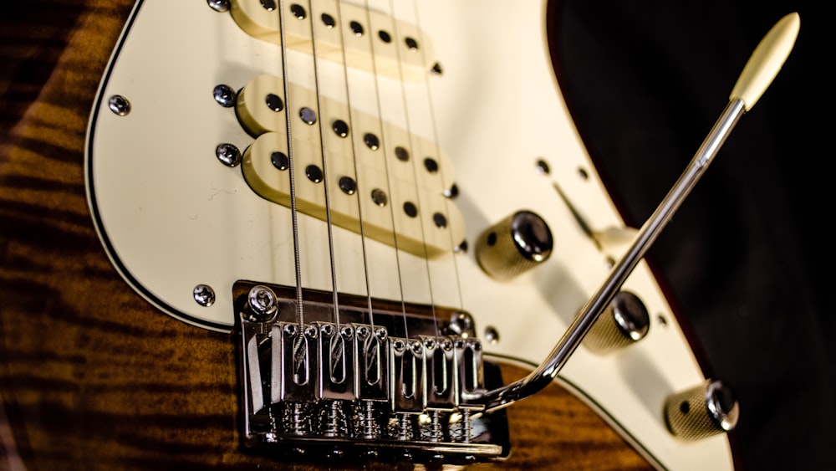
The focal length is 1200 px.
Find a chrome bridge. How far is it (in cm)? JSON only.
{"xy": [362, 380], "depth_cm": 31.5}
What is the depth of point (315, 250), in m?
0.34
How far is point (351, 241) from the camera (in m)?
0.35
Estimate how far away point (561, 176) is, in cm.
41.5
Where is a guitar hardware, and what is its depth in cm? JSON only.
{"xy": [665, 211], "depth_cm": 34.6}
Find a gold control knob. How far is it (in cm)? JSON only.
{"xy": [701, 411], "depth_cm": 38.2}
